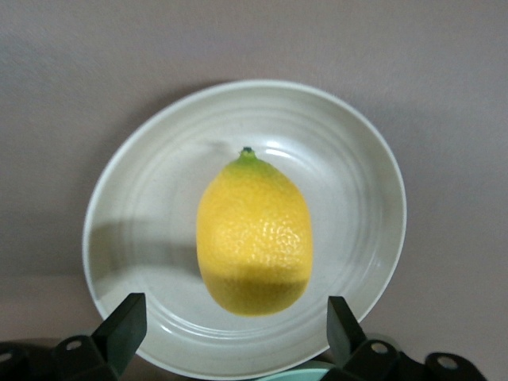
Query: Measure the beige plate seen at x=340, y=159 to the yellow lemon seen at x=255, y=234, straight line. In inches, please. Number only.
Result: 3
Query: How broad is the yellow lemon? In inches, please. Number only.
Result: 2
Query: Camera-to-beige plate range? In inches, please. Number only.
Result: 8
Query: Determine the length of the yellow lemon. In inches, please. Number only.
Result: 3
